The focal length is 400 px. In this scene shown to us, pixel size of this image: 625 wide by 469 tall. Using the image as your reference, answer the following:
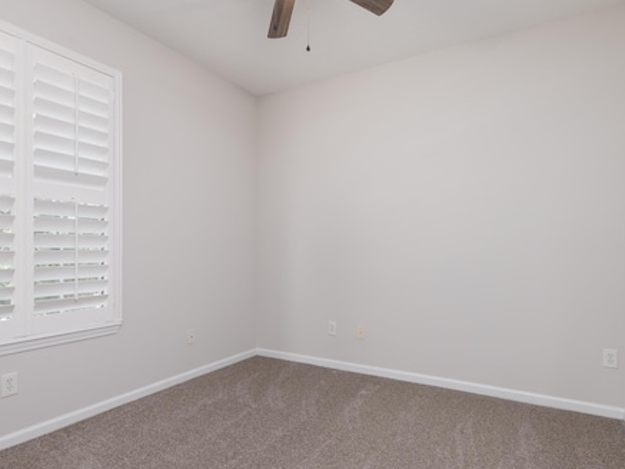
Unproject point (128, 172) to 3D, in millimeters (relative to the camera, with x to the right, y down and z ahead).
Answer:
(-1284, -425, 2779)

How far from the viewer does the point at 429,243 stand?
3111mm

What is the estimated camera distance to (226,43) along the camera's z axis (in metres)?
3.06

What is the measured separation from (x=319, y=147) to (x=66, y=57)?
2004mm

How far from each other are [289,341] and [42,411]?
2.04 meters

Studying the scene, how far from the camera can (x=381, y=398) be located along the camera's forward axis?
9.21 feet

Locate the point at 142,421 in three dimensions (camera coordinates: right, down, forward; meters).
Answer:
(-1.06, 1.17, 2.41)

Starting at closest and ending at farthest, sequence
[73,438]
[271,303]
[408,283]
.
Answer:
[73,438], [408,283], [271,303]

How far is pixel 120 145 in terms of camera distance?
2.72m

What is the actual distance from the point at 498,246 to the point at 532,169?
575 millimetres

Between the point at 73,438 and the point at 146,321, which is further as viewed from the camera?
the point at 146,321

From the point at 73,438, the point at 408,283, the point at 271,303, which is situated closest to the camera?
the point at 73,438

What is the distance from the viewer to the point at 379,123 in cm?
337

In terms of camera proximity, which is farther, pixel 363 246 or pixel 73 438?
pixel 363 246

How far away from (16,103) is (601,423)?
386 cm

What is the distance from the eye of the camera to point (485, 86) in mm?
2958

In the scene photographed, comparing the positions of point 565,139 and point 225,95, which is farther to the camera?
point 225,95

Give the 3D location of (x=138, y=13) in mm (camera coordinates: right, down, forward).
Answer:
(-1150, -1447, 2685)

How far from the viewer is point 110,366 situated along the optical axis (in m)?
2.62

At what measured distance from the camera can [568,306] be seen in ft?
8.62

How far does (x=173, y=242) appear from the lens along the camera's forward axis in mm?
3114

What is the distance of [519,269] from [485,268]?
223mm

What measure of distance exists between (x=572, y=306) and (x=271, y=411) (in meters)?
2.12
